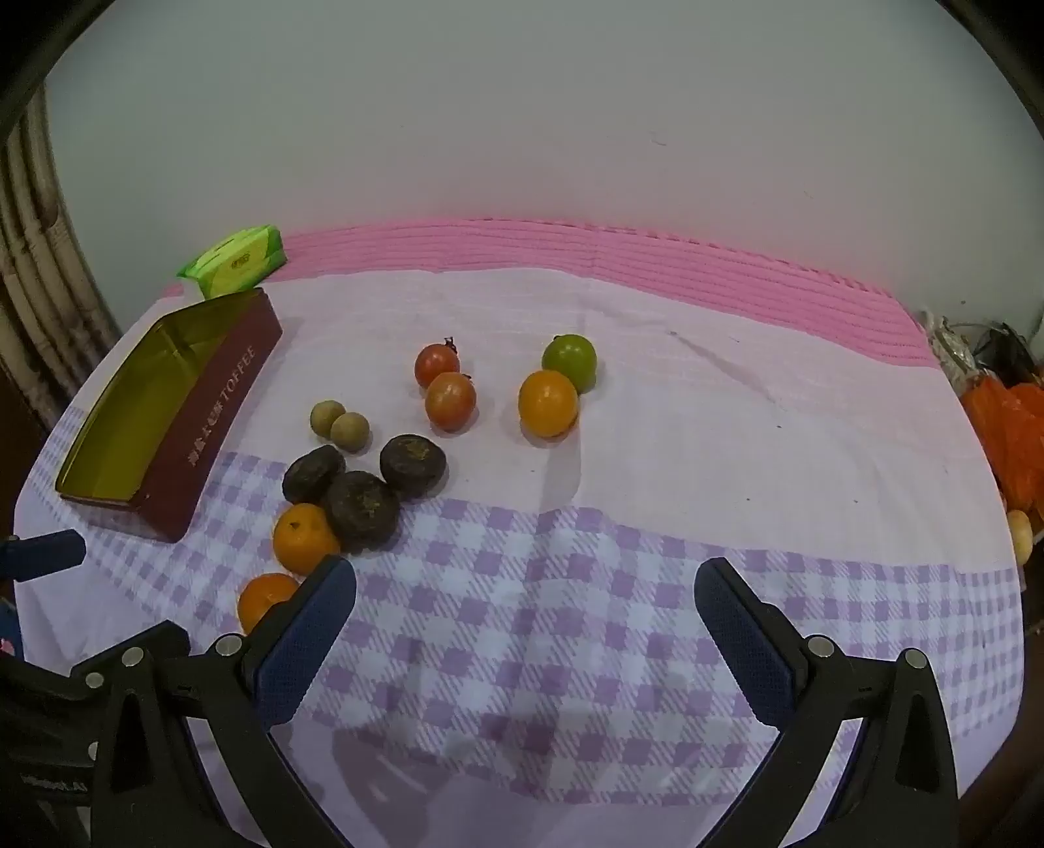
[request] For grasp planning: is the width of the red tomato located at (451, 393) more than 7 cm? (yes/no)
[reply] No.
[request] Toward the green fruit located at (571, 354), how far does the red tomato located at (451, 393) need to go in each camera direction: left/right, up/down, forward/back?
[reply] 7.2 cm right, 2.5 cm up and 1.2 cm forward.
